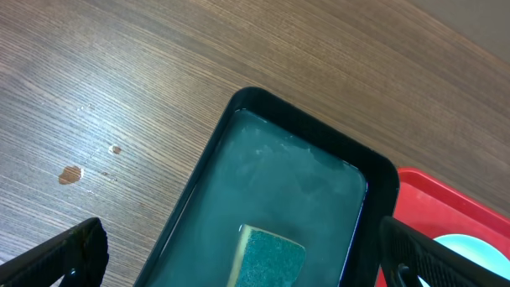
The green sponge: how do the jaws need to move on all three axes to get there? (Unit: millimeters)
25 millimetres to the right, then 120 millimetres down, then 91 millimetres forward

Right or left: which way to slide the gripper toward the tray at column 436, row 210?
right

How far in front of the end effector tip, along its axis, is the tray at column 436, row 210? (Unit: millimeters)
173 millimetres

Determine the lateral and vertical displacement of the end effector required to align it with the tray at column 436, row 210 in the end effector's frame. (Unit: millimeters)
227 millimetres to the right, then 143 millimetres down

